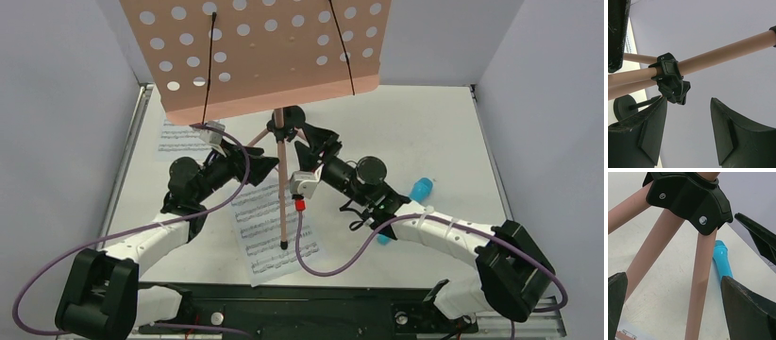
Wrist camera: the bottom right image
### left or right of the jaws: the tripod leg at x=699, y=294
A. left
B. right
B

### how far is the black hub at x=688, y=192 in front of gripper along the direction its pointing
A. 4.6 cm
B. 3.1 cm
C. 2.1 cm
B

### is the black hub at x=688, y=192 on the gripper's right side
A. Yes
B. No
A

